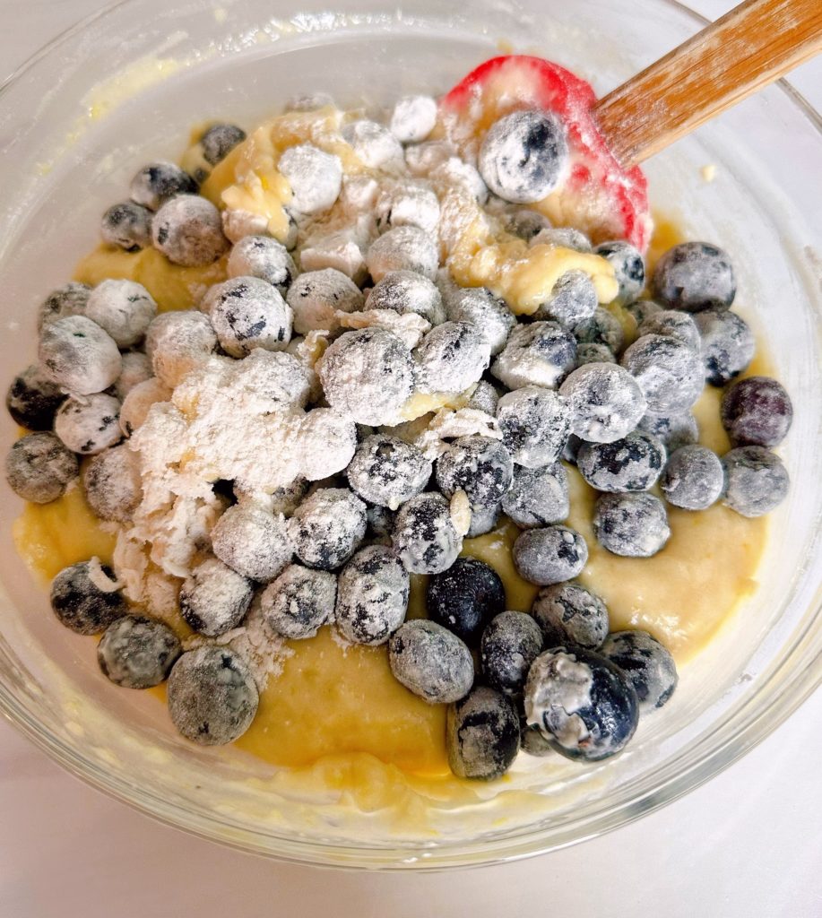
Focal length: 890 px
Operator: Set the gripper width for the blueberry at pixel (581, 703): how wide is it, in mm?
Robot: 18 mm.
